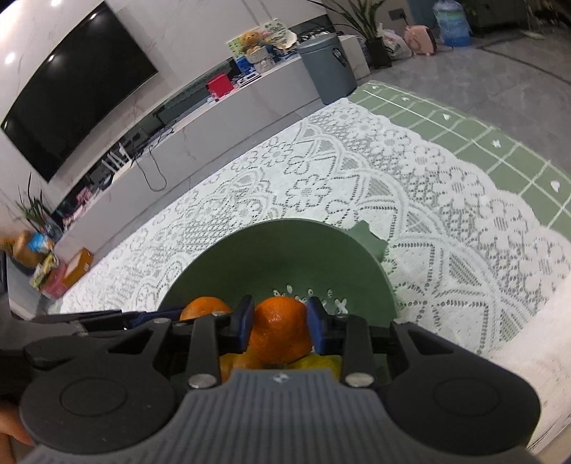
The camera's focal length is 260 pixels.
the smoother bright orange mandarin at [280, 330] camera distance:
12 centimeters.
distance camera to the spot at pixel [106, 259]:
55 centimeters.
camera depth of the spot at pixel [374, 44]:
138 centimeters.
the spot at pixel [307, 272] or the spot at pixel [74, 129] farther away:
The spot at pixel [74, 129].
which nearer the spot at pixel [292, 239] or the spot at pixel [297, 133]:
The spot at pixel [292, 239].
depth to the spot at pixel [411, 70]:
133 centimeters.
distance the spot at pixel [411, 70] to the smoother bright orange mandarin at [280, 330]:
187 centimeters.
